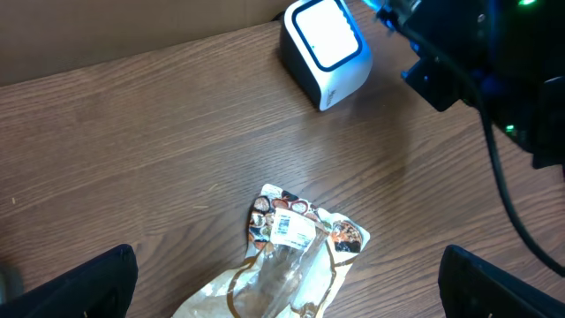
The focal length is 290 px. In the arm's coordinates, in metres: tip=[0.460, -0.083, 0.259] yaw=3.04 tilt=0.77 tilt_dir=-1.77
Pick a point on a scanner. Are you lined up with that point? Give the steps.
Scanner: at (326, 51)
Going straight down, the gripper lands at: (261, 254)
Error right in the image ≈ 0.070 m
Error up in the image ≈ 0.237 m
Image right, in the arm's axes = (cos(yaw), sin(yaw)) = (cos(3.04), sin(3.04)) = (-0.995, 0.101)
Image up, in the arm's axes = (-sin(yaw), cos(yaw)) = (-0.101, -0.995)
Move = error right × image right + error up × image up = 0.070 × (-0.995, 0.101) + 0.237 × (-0.101, -0.995) = (-0.094, -0.229) m
Goal = tip + move = (0.460, -0.083) + (-0.094, -0.229) = (0.366, -0.312) m
Length of the move = √((-0.094)² + (-0.229)²) = 0.248 m
Lined up (within 0.02 m)? 0.248 ≥ 0.02, so no
